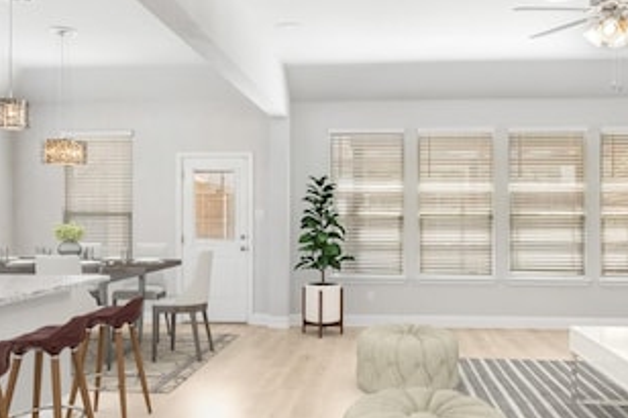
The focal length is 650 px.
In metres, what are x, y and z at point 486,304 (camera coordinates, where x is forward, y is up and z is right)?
(7.43, -1.11, 2.00)

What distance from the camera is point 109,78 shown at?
7.55 m

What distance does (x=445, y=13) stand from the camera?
5271 mm

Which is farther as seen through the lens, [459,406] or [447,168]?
[447,168]

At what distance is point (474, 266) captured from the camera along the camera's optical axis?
24.5ft

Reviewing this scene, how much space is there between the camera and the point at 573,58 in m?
6.72

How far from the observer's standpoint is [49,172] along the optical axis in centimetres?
794

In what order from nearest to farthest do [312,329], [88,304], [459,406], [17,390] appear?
[459,406] < [17,390] < [88,304] < [312,329]

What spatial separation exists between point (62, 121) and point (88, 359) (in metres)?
3.38

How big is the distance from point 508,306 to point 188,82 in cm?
448

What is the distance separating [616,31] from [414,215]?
400 centimetres

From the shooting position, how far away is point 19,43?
254 inches

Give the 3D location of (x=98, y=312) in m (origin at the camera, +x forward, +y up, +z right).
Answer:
(3.64, -0.58, -1.18)

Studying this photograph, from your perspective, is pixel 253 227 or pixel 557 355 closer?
pixel 557 355

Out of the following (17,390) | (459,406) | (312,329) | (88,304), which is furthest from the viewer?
(312,329)

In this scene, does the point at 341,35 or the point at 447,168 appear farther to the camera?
the point at 447,168

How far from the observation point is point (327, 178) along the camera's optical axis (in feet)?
24.7

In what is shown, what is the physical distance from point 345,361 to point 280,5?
3032mm

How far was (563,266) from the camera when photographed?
7.34m

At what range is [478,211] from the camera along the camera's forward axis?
7467 mm

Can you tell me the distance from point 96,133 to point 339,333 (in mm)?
3748

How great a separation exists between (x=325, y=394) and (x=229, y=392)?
27.5 inches

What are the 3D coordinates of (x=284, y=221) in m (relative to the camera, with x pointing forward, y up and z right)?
(7.42, -0.14, -0.33)
